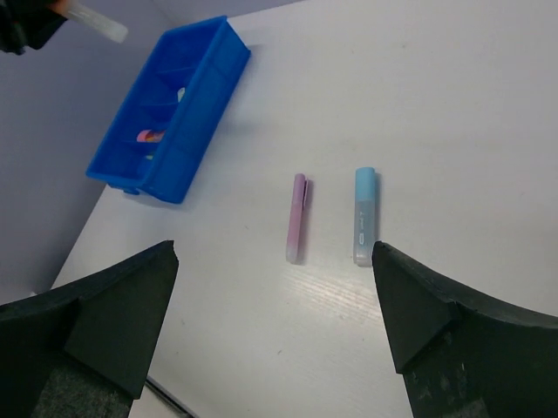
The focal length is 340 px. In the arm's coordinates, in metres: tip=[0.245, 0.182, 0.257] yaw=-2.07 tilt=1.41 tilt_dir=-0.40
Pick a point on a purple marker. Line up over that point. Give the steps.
Purple marker: pixel (299, 191)
Going straight down, the gripper lands at: (410, 331)
Offset right in the picture ≈ -0.105 m
Offset up in the picture ≈ 0.178 m
Picture right, in the arm's axes = (cos(yaw), sin(yaw)) = (cos(-2.07), sin(-2.07)) = (-0.479, -0.878)
Picture up, in the arm's axes = (-sin(yaw), cos(yaw)) = (0.878, -0.479)
Move = offset right × picture right + offset up × picture up = -0.105 × (-0.479, -0.878) + 0.178 × (0.878, -0.479) = (0.207, 0.007) m
New position = tip + move = (0.245, 0.182) + (0.207, 0.007) = (0.452, 0.189) m
Length of the move = √(0.207² + 0.007²) = 0.207 m
Lined up already (within 0.02 m)? 0.207 ≥ 0.02, so no
